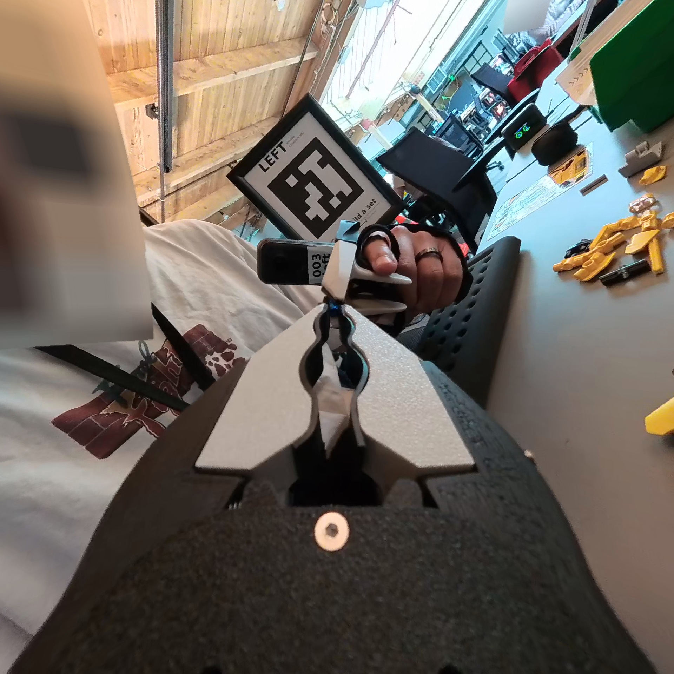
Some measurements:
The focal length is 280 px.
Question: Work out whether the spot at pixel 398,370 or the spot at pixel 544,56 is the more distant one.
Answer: spot at pixel 544,56

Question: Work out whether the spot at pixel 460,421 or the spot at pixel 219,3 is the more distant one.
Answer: spot at pixel 219,3

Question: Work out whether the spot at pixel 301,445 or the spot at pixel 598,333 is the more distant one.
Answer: spot at pixel 598,333

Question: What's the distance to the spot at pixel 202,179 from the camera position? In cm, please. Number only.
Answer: 457.7

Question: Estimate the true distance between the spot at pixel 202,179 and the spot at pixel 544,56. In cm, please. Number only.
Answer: 449.2

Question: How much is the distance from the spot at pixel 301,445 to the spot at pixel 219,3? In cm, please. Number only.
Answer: 466.3

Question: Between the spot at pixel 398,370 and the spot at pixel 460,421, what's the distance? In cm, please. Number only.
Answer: 2.4

